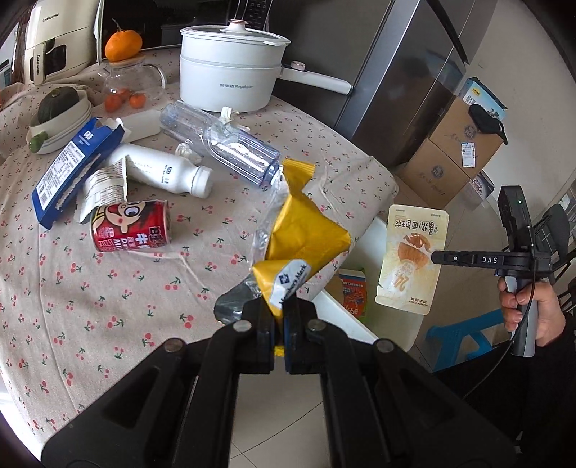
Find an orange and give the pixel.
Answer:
(124,46)

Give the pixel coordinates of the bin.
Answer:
(364, 245)

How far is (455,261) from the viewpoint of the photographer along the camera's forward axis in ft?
0.697

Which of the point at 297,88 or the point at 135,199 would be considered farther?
the point at 297,88

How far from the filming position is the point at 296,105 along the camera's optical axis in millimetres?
696

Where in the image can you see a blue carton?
(72, 169)

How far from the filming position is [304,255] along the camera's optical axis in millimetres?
103

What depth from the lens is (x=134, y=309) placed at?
0.171 m

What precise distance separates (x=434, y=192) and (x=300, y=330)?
125.3 cm

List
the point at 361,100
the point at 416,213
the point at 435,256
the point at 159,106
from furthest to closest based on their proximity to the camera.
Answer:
the point at 361,100, the point at 159,106, the point at 416,213, the point at 435,256

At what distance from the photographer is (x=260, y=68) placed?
0.337 metres

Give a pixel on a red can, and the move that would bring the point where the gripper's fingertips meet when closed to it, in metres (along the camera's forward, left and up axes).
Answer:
(131, 225), offset (0.046, 0.139, 0.036)

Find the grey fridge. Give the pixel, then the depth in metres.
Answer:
(403, 72), 0.437 metres

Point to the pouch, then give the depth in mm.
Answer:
(412, 259), 260 mm

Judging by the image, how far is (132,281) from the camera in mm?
187

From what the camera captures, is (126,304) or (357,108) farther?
(357,108)

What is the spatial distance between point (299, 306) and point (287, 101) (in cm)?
79.7

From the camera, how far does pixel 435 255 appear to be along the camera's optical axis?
0.780 feet

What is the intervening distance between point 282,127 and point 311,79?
0.166m

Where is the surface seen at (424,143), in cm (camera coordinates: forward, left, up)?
(89.1, -74.7, 42.2)

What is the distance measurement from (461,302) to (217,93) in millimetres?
1168

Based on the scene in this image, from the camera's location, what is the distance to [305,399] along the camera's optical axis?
0.404 meters

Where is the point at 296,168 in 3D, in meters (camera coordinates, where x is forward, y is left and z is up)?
(0.143, -0.012, 0.038)
